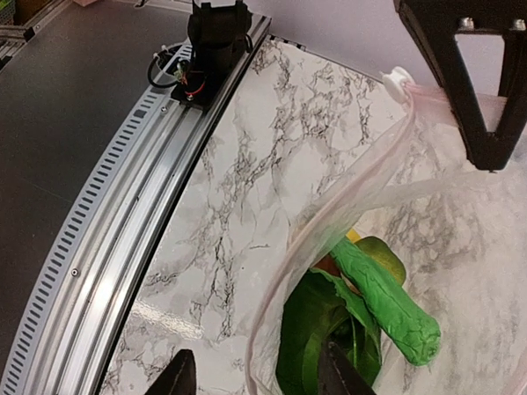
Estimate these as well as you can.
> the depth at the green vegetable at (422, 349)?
Approx. 155 mm
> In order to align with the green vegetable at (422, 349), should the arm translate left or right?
Right
